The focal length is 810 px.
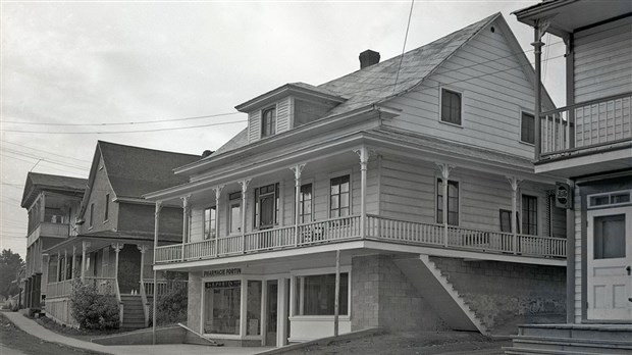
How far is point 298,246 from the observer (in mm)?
23609

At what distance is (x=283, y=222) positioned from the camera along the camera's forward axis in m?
27.5

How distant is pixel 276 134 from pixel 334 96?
8.10 feet

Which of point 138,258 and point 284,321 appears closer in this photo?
point 284,321

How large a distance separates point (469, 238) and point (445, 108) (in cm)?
492

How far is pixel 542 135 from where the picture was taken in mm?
17312

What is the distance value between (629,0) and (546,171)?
3778mm

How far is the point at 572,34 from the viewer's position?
696 inches

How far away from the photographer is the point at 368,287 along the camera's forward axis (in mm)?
23234

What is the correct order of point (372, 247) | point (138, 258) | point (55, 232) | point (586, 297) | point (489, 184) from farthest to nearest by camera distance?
point (55, 232) > point (138, 258) > point (489, 184) > point (372, 247) > point (586, 297)

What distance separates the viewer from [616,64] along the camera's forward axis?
55.7ft

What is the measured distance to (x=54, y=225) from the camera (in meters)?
53.0

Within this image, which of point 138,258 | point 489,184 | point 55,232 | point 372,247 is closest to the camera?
point 372,247

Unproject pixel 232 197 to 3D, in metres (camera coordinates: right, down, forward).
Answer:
(-3.18, 0.76, 30.88)

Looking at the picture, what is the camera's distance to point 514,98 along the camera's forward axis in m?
28.6

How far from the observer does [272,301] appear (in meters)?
28.9

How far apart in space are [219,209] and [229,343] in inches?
205

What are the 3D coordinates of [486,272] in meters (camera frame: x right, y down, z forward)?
(5.17, 2.89, 24.44)

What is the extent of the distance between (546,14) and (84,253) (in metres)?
26.4

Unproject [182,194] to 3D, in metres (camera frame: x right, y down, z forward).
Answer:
(-5.07, 0.64, 30.77)

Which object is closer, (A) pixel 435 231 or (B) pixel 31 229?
(A) pixel 435 231

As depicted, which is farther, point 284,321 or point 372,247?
point 284,321

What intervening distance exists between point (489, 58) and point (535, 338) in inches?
610
